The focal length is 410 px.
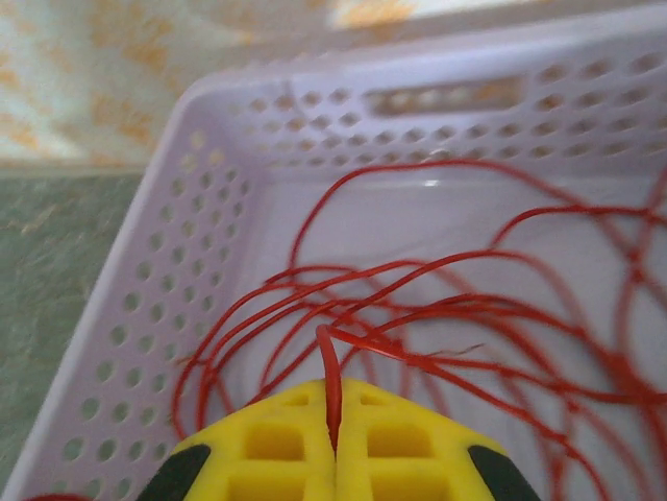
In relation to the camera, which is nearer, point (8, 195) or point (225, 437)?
point (225, 437)

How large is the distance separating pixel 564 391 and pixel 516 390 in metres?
0.018

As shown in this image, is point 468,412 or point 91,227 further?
point 91,227

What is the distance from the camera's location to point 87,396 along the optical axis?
0.517 feet

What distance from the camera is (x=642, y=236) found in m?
0.179

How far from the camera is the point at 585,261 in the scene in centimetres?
18.3

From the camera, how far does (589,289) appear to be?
0.177 m

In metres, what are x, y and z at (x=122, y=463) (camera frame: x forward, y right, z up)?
(0.171, -0.092, -0.092)

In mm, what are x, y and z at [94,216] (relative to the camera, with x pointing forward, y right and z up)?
(323, -195, 24)

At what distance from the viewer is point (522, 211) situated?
20.1cm

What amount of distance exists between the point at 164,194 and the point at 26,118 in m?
0.246

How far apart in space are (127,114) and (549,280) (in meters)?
0.297

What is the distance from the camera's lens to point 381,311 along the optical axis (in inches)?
7.82

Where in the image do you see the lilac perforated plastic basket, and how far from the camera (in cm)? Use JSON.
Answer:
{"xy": [177, 270], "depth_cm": 19.8}

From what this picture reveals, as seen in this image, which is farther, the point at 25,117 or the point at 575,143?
the point at 25,117

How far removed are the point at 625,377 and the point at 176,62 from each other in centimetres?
27.2

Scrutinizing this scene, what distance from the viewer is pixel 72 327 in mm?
278

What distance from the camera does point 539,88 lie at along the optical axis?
0.542 ft

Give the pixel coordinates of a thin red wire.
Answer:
(330, 360)
